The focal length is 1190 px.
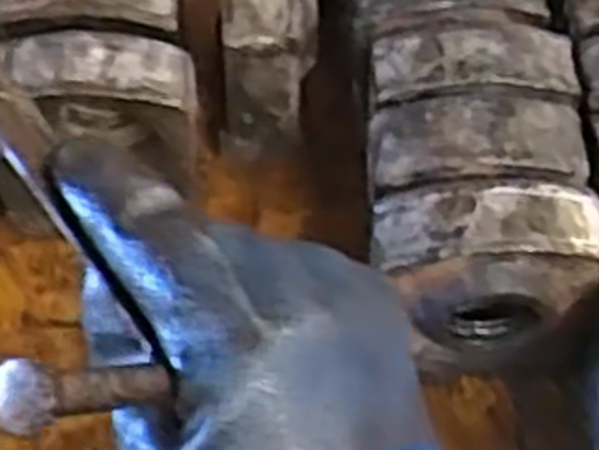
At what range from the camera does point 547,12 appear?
0.952 meters

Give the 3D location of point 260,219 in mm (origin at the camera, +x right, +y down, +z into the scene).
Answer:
(-34, -5, 1046)

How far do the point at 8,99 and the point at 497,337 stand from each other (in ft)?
1.843

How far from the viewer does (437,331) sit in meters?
0.863

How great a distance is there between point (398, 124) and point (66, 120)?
0.952 feet

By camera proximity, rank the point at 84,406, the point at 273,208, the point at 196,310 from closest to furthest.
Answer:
the point at 84,406
the point at 196,310
the point at 273,208

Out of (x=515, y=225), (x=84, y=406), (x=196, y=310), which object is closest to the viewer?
(x=84, y=406)

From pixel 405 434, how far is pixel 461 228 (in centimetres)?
47.3

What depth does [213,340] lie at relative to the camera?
335 mm

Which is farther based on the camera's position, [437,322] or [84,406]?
[437,322]

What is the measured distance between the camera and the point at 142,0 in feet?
3.106

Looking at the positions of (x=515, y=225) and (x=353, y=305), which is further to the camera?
(x=515, y=225)

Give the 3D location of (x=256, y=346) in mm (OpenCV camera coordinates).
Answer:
(-12, 34, 337)

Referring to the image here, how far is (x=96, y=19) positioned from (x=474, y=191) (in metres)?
0.325

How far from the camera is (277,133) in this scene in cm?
104.0

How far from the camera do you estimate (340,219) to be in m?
1.074

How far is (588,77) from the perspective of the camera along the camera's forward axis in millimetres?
923

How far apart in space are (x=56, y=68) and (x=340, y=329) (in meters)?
0.600

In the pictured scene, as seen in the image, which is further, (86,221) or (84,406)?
(86,221)

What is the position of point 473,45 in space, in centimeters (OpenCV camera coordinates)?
(13.3, -13.8, 90.9)

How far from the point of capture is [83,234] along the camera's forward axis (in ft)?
1.187

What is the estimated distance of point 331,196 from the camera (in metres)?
1.083

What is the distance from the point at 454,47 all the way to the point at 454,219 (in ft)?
0.514
